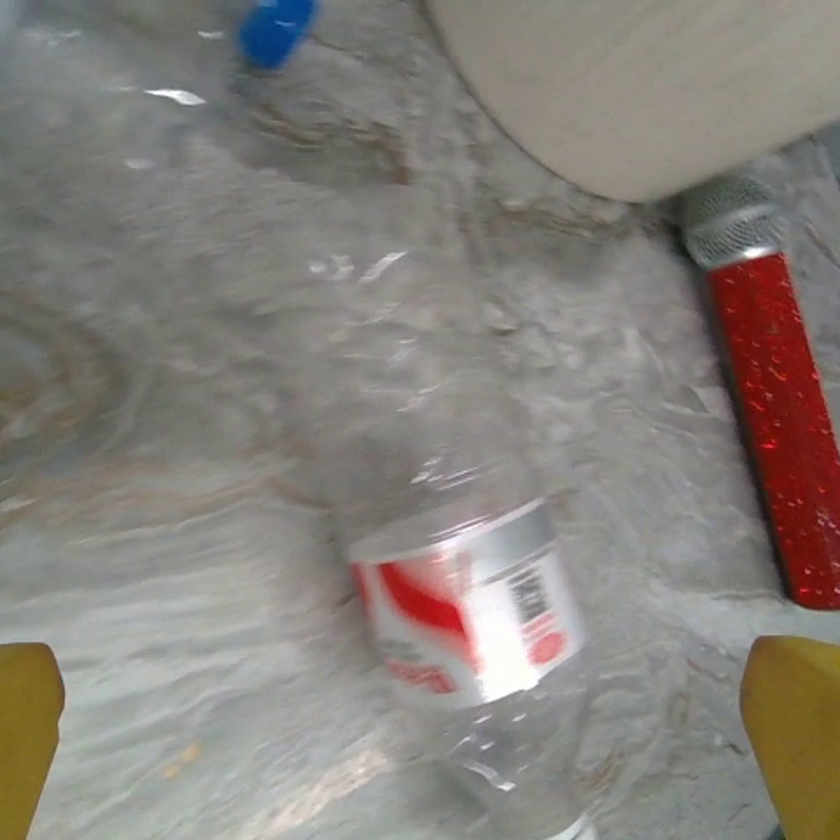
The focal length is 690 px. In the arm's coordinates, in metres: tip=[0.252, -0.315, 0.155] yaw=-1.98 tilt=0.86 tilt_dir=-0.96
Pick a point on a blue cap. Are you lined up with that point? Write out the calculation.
Blue cap: pixel (277, 25)
Going straight down, the gripper lands at: (161, 636)
Offset right in the image: about 0.013 m
Offset up in the image: about 0.201 m
Image right, in the arm's axes = (cos(yaw), sin(yaw)) = (cos(-1.98), sin(-1.98)) = (-0.398, -0.917)
Image up, in the arm's axes = (-sin(yaw), cos(yaw)) = (0.917, -0.398)
Move = offset right * image right + offset up * image up = 0.013 * (-0.398, -0.917) + 0.201 * (0.917, -0.398) = (0.179, -0.092) m
Target = tip + move = (0.252, -0.315) + (0.179, -0.092) = (0.431, -0.407) m
Distance to move = sqrt(0.179^2 + (-0.092)^2) = 0.201 m
Lined up (within 0.02 m)? 0.201 >= 0.02, so no
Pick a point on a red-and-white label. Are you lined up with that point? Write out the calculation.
Red-and-white label: pixel (462, 639)
Going straight down, the gripper lands at: (161, 636)
Offset right in the image: about 0.070 m
Offset up in the image: about 0.000 m
Image right, in the arm's axes = (cos(yaw), sin(yaw)) = (cos(-1.98), sin(-1.98)) = (-0.398, -0.917)
Image up, in the arm's axes = (-sin(yaw), cos(yaw)) = (0.917, -0.398)
Move = offset right * image right + offset up * image up = 0.070 * (-0.398, -0.917) + 0.000 * (0.917, -0.398) = (-0.028, -0.064) m
Target = tip + move = (0.252, -0.315) + (-0.028, -0.064) = (0.224, -0.379) m
Distance to move = sqrt((-0.028)^2 + (-0.064)^2) = 0.070 m
Lined up (within 0.02 m)? 0.070 >= 0.02, so no
